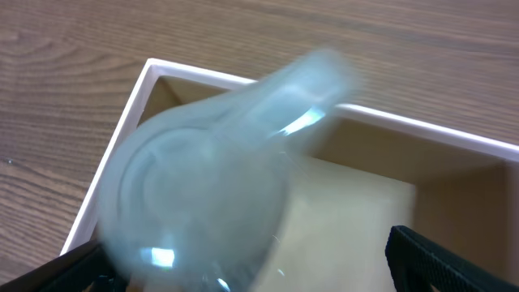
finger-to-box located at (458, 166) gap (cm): 12.2
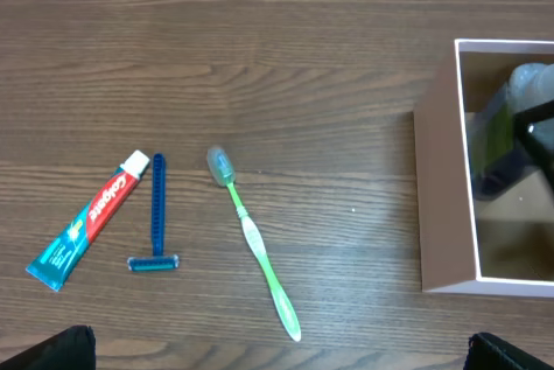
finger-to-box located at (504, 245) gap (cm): 32.5
